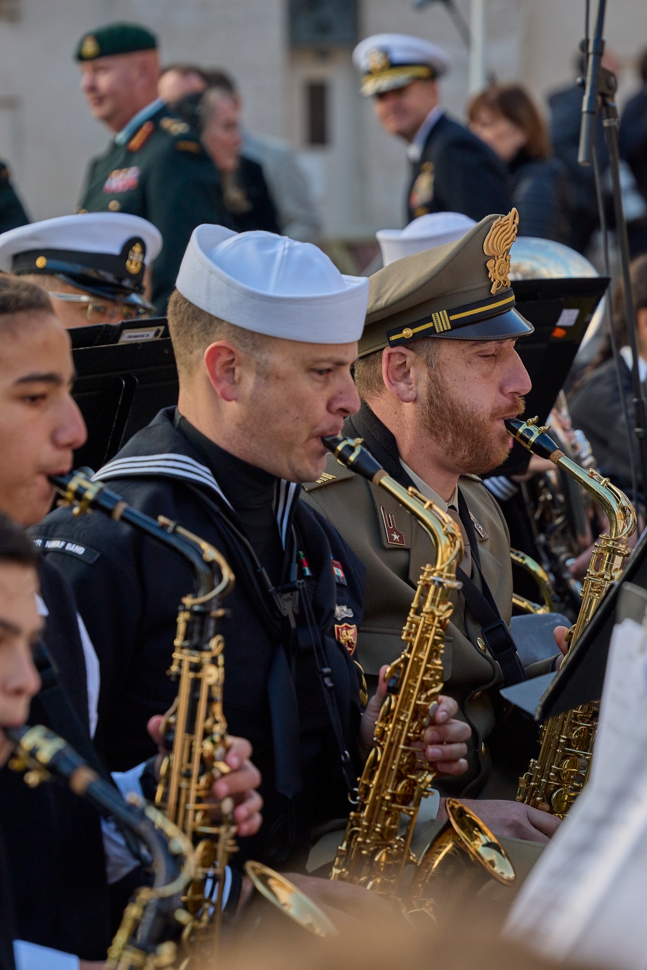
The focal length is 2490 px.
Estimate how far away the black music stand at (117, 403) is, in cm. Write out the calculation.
Edge pixels: (94, 325), (94, 471)
Actual size ≈ 34.8 cm
Size in the image = 471 − 325 = 146 px
Depth = focal length × actual size ÷ size in the image = 2490 × 34.8 ÷ 146 = 593.5 cm
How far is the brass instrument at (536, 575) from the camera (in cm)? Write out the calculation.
Edge pixels: (528, 555), (531, 613)
Actual size ≈ 18.9 cm
Size in the image = √((531 − 528)² + (613 − 555)²) = 58 px
Depth = focal length × actual size ÷ size in the image = 2490 × 18.9 ÷ 58 = 811.4 cm
